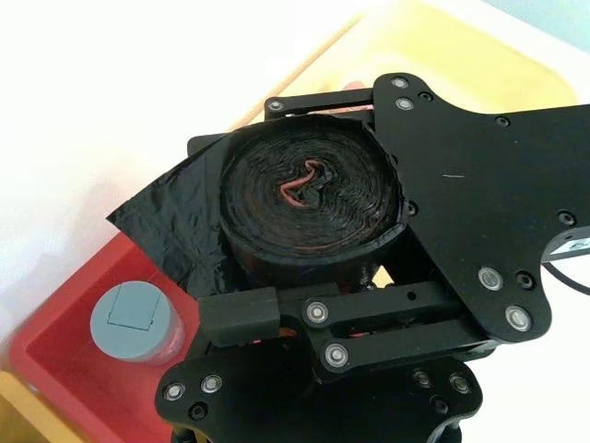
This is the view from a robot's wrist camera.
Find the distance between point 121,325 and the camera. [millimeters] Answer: 226 mm
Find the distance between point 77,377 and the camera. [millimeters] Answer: 259 mm
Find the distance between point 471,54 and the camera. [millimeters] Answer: 465 mm
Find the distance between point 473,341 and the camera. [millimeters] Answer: 71 mm
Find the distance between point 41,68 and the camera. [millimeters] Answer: 159 mm
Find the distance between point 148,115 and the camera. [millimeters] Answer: 236 mm
